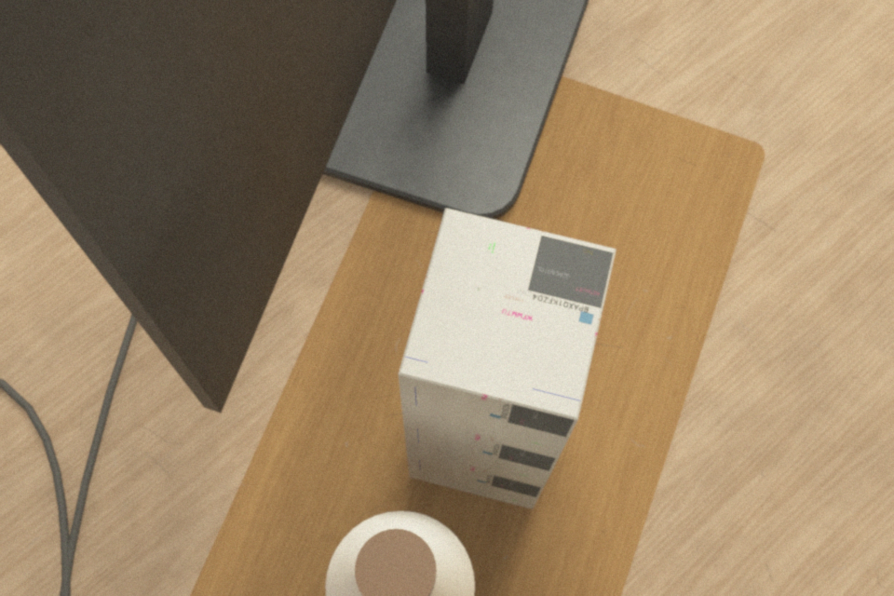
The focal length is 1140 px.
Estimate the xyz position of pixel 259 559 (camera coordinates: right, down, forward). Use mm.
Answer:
(-101, 141, 612)

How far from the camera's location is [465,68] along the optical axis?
0.682 meters

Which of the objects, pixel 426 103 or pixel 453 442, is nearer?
pixel 453 442

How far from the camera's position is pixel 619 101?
0.708m

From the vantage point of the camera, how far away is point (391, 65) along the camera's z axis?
2.309ft

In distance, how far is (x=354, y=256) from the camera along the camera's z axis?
67.2cm

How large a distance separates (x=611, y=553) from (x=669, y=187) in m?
0.223

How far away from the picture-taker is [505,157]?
68.3 cm

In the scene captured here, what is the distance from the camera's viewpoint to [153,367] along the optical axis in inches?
25.55

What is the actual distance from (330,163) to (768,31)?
11.60 inches

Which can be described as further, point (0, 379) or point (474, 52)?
point (474, 52)

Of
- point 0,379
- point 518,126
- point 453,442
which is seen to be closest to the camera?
point 453,442

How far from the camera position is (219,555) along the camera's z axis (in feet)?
2.009

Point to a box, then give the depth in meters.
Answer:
[499,355], 0.435 meters

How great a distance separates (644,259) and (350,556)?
0.295 m

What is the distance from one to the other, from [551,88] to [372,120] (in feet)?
0.367

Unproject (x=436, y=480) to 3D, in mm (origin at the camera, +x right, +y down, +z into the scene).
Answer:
(-6, 99, 617)

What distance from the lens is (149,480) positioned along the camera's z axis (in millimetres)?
627
